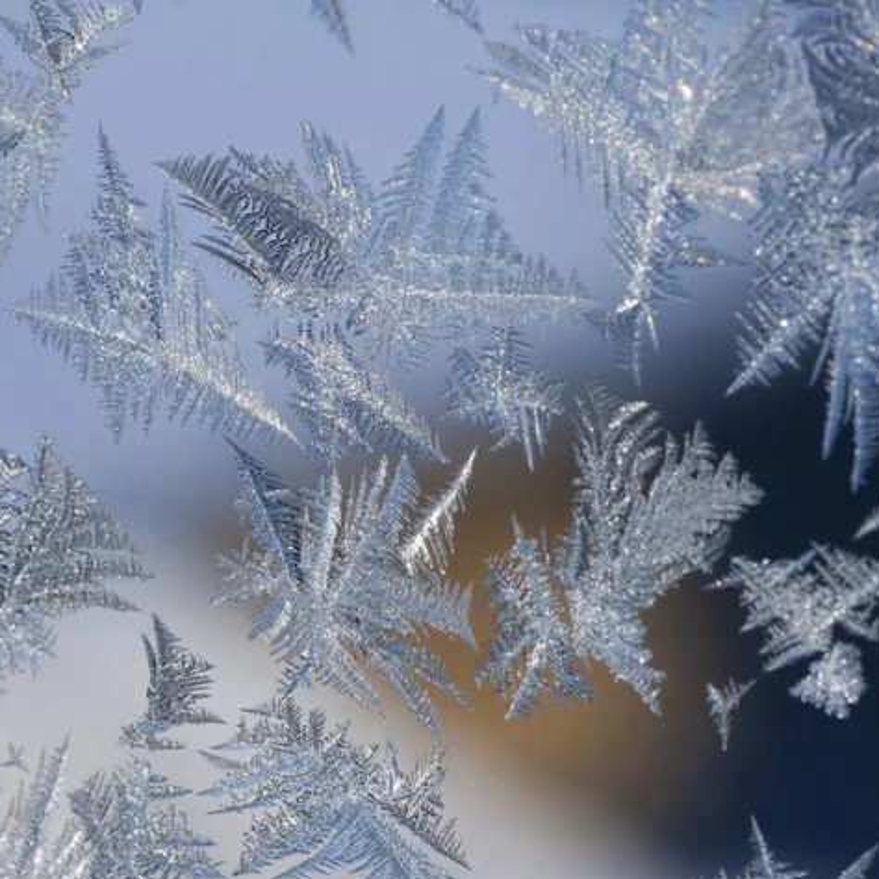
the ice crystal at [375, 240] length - 2.5 centimetres
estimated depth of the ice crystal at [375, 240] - 8.6 centimetres
